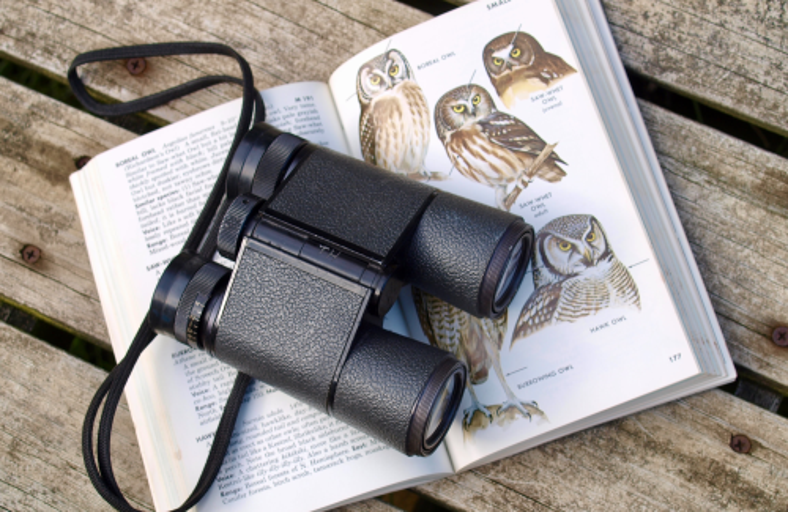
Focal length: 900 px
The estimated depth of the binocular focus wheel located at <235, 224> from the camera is 0.325m.
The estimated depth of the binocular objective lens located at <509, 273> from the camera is 0.331m.
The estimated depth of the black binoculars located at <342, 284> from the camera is 0.311m.
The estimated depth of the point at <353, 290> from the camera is 0.310m.
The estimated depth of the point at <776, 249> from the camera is 0.352m.
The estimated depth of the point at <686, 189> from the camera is 0.360m.
